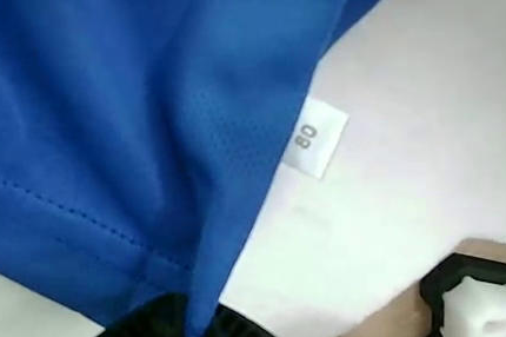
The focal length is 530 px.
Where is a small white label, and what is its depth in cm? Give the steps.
Location: (315, 136)
Edge pixels: (300, 171), (328, 105)
Size in the image = √((328 − 300)² + (171 − 105)²) = 72 px
True size ≈ 1.8 cm
Distance = focal length × true size ÷ size in the image = 530 × 1.8 ÷ 72 = 13.2 cm
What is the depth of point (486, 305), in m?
0.16
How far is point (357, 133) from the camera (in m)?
0.14
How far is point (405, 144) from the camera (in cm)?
14.2
